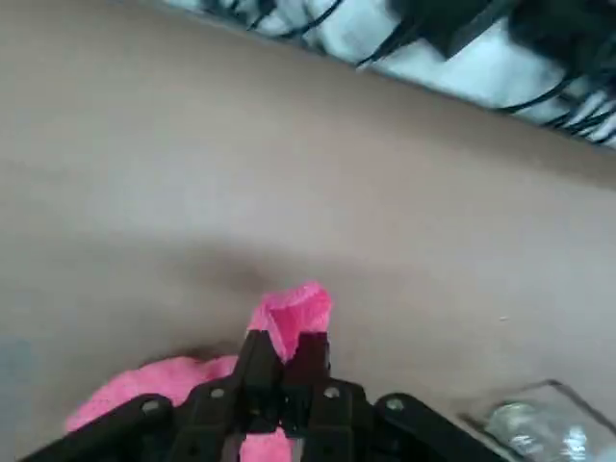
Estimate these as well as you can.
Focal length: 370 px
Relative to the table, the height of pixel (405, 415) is 23.3 cm.
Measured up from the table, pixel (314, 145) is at 0.0 cm.
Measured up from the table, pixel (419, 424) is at 23.7 cm.
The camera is 32.1 cm above the table.
